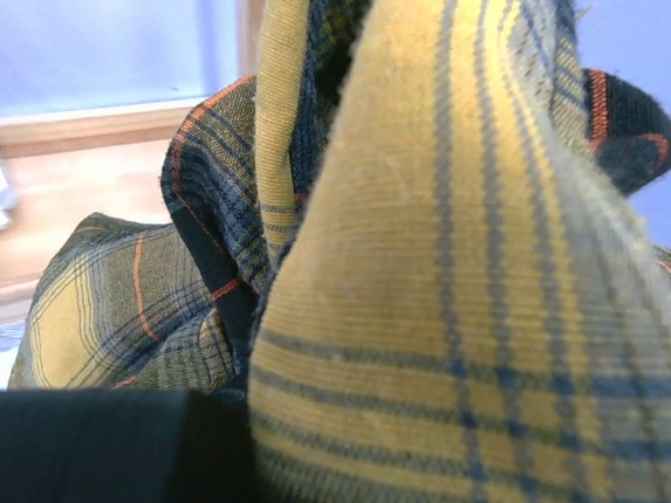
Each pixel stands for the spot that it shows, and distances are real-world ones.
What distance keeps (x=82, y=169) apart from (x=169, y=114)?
12.2 cm

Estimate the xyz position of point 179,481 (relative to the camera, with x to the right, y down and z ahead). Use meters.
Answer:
(-0.011, 0.016, 0.031)

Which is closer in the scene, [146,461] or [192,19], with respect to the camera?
[146,461]

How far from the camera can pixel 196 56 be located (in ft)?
2.126

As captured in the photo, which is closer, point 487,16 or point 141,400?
point 141,400

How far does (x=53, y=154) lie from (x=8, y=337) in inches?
9.22

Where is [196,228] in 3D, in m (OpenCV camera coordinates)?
(-0.031, -0.005, 0.104)

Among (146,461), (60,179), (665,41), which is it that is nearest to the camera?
(146,461)

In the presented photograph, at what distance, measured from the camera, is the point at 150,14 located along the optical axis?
0.578 metres

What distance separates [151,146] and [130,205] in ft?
0.326

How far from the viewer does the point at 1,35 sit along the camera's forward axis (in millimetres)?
536

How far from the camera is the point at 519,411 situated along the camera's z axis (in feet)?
0.107

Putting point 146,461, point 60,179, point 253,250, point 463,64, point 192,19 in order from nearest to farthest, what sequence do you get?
point 146,461 → point 463,64 → point 253,250 → point 60,179 → point 192,19

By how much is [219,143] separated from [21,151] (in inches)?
22.56

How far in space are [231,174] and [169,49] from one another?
62.1cm

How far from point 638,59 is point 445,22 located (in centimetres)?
49.8

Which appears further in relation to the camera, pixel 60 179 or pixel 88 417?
pixel 60 179

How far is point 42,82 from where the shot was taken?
0.595 meters

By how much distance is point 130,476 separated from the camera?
0.031 meters

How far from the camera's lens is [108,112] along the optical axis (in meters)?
0.555

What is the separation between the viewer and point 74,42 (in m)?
0.571

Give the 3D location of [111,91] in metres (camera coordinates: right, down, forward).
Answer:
(-0.307, -0.220, 0.640)

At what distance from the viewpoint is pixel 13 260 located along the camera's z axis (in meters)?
0.469
